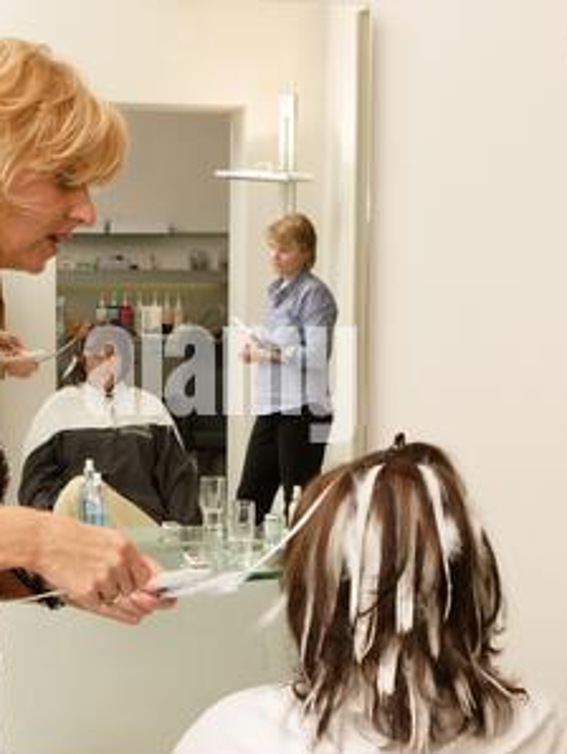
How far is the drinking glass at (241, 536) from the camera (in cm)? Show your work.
Edge pixels: (240, 499), (240, 566)
Actual span ≈ 12.5 cm
Span in pixels = 566 − 499 = 67 px
Focal length ≈ 1230 px
Depth = focal length × actual span / span in pixels = 1230 × 12.5 / 67 = 229.5 cm
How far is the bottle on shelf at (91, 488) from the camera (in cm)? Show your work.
Edge pixels: (93, 459), (93, 525)
Actual span ≈ 11.9 cm
Span in pixels = 525 − 459 = 66 px
Depth = focal length × actual span / span in pixels = 1230 × 11.9 / 66 = 221.8 cm
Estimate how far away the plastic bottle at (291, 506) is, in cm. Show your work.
Edge pixels: (298, 485), (287, 525)
Actual span ≈ 7.8 cm
Span in pixels = √((298 − 287)² + (525 − 485)²) = 41 px
Depth = focal length × actual span / span in pixels = 1230 × 7.8 / 41 = 234.0 cm
